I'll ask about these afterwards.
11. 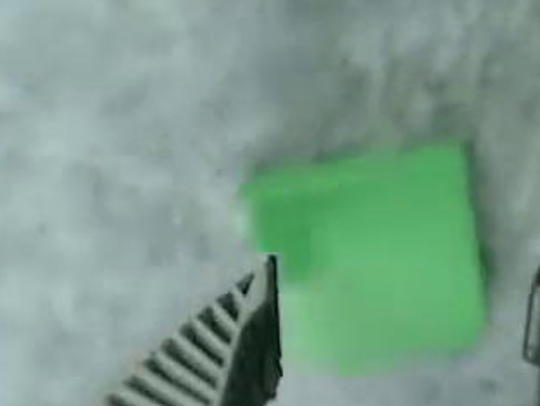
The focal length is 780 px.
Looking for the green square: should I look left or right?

right

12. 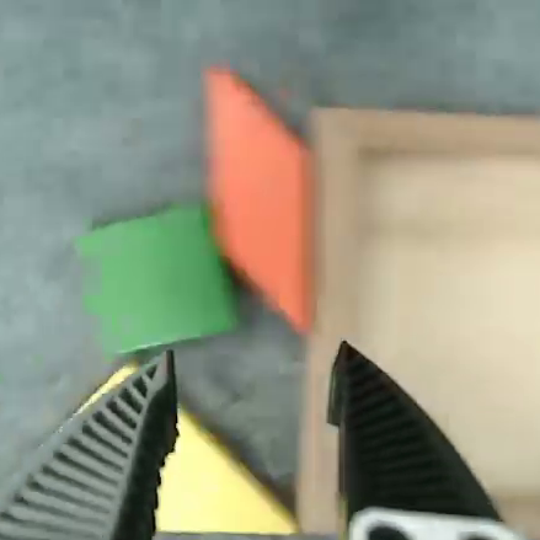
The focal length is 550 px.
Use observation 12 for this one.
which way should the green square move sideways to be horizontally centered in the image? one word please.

right

